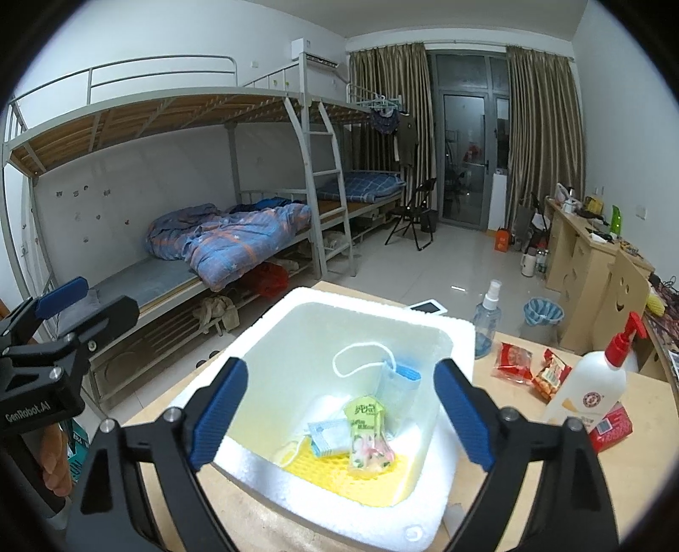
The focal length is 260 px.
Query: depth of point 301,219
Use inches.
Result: approximately 68 in
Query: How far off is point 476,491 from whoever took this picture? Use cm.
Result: approximately 19 cm
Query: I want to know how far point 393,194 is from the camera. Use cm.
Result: approximately 313 cm
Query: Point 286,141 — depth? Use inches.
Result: approximately 104 in
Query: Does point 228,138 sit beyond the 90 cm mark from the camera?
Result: yes
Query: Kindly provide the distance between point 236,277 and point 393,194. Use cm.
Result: approximately 244 cm
